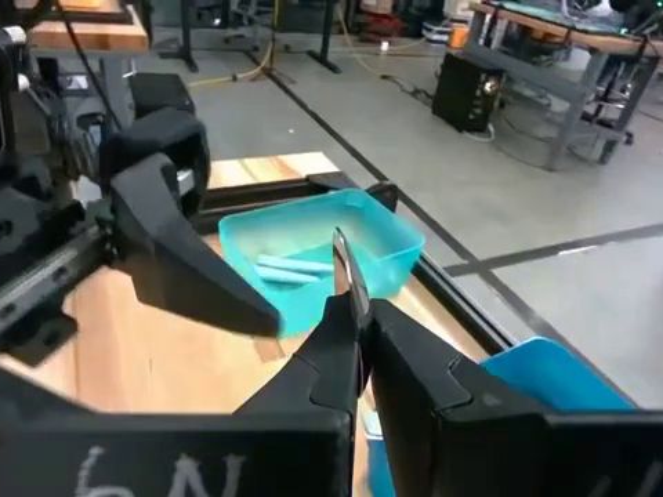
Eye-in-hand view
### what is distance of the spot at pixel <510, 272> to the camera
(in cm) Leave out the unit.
204.6

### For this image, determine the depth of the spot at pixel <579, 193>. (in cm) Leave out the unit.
282.4

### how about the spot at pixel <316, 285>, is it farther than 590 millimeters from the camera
nope

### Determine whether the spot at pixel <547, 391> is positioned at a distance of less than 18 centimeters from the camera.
nope

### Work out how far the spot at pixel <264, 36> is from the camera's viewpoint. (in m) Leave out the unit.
4.514

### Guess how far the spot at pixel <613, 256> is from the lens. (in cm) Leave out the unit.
227.8

